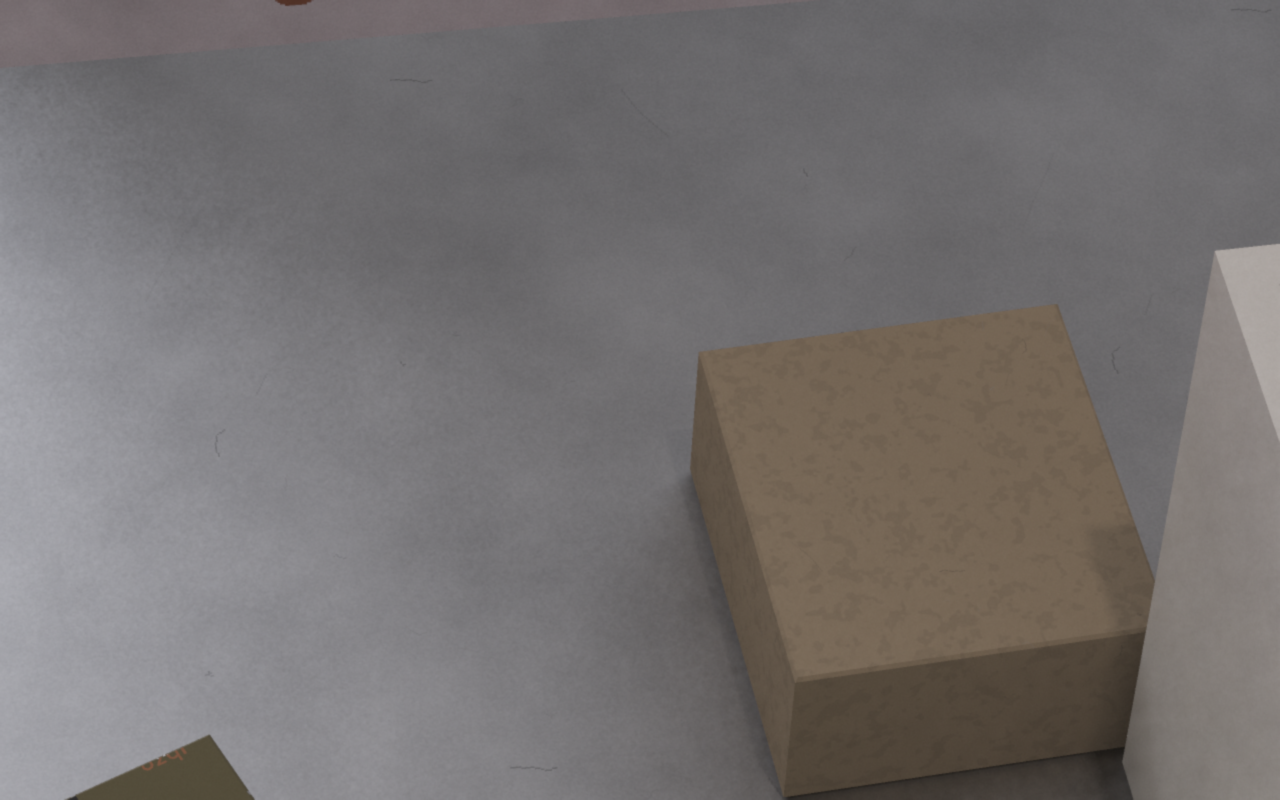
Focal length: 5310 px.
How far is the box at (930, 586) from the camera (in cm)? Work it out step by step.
Physical size: about 10.5 cm
Endpoints: (892, 326), (958, 770)
Size in pixels = sqrt((958 - 892)^2 + (770 - 326)^2) = 449 px
Distance from the camera = focal length * physical size / size in pixels = 5310 * 10.5 / 449 = 124.2 cm
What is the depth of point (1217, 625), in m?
1.095
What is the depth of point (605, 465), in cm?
124.3
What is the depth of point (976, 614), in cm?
116.3
